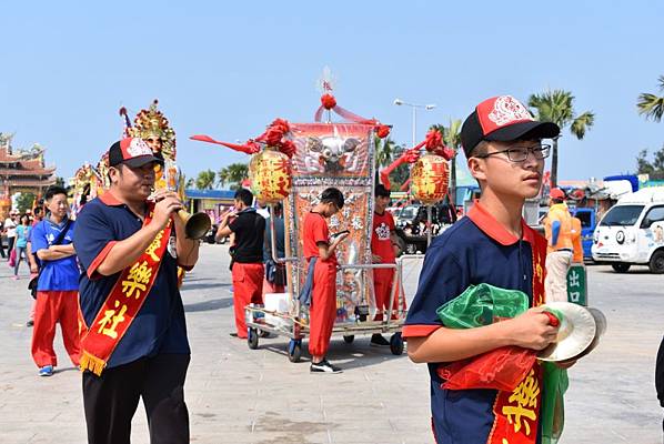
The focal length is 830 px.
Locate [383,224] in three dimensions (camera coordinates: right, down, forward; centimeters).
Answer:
(59, 3, 950)

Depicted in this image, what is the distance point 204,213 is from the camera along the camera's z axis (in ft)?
12.7

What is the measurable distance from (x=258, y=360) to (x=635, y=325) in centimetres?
539

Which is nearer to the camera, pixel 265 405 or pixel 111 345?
pixel 111 345

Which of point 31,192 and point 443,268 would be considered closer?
point 443,268

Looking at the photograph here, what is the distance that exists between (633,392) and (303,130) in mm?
4238

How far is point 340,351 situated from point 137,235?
5.92m

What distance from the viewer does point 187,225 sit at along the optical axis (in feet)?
12.8

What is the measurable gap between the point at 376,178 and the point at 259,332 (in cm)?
250

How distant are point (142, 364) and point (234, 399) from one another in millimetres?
3156

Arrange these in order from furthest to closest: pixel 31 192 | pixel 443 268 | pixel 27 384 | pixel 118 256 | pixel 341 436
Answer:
1. pixel 31 192
2. pixel 27 384
3. pixel 341 436
4. pixel 118 256
5. pixel 443 268

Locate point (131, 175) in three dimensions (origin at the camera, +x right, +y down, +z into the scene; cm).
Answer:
(-93, -21, 387)

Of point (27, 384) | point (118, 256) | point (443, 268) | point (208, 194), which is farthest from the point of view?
point (208, 194)

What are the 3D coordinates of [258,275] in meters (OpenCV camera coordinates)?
(-0.91, 0.66, 10.22)

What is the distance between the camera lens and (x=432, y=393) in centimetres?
251

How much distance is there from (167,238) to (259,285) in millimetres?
6323

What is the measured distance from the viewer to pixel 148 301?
375cm

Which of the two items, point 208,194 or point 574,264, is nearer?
point 574,264

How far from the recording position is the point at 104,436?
373cm

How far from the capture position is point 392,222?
31.6ft

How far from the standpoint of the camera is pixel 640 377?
7579 millimetres

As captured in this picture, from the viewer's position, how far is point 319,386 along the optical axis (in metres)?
7.28

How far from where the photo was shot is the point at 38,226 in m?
8.16
